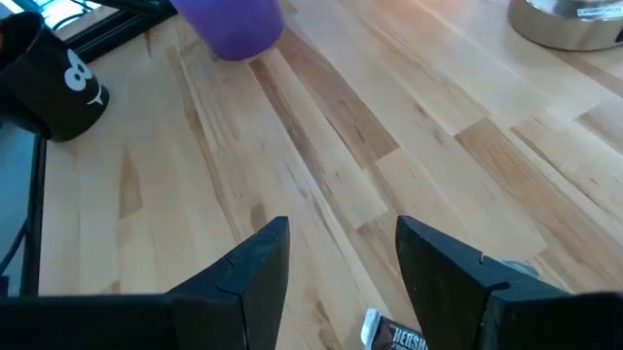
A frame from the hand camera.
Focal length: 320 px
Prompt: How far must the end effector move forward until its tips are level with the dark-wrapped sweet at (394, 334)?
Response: 7.2 cm

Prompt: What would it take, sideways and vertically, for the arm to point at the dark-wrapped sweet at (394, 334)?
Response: right: 4.3 cm / down: 12.8 cm

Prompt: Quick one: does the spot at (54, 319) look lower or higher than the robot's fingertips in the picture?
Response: lower

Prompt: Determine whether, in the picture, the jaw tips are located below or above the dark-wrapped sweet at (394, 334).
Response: above

